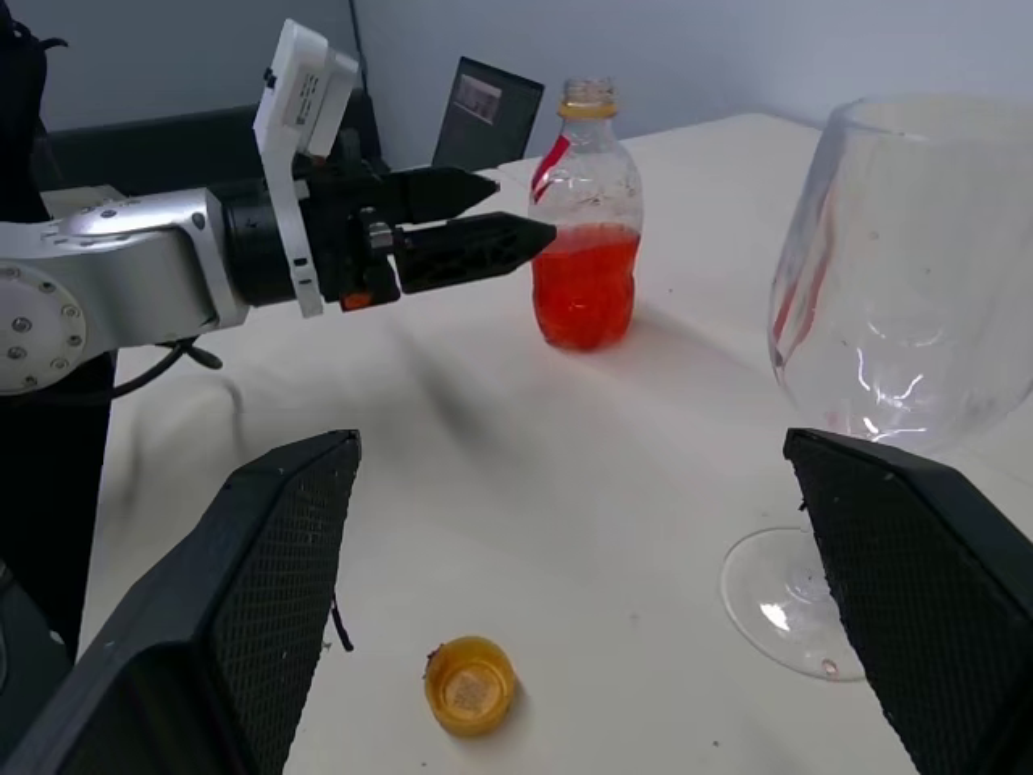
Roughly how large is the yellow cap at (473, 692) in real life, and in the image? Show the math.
Real span ≈ 3.1 cm
Edge pixels: (453, 642), (489, 732)
Span in the image = √((489 - 453)² + (732 - 642)²) = 97 px
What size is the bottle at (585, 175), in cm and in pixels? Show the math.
Real span ≈ 15.1 cm
Edge pixels: (585, 79), (585, 349)
Span in the image = 349 - 79 = 270 px
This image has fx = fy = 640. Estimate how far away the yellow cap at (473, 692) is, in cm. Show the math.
Distance from the camera = focal length · real span / span in the image = 640 · 3.1 / 97 = 20.5 cm
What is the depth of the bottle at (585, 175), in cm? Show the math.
Distance from the camera = focal length · real span / span in the image = 640 · 15.1 / 270 = 35.8 cm
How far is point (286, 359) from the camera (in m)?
0.410
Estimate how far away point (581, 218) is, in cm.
34.3
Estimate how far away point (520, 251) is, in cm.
31.4
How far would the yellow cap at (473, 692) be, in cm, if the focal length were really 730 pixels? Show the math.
Distance from the camera = focal length · real span / span in the image = 730 · 3.1 / 97 = 23.3 cm
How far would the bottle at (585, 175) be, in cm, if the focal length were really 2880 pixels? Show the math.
Distance from the camera = focal length · real span / span in the image = 2880 · 15.1 / 270 = 161.1 cm
